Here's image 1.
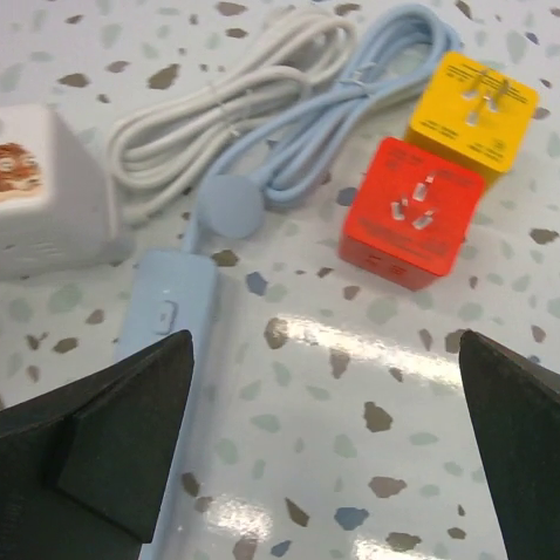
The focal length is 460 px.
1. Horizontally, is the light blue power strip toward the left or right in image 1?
left
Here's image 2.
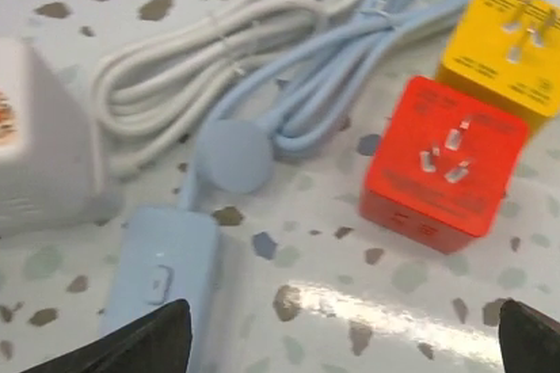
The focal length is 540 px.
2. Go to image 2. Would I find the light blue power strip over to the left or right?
left
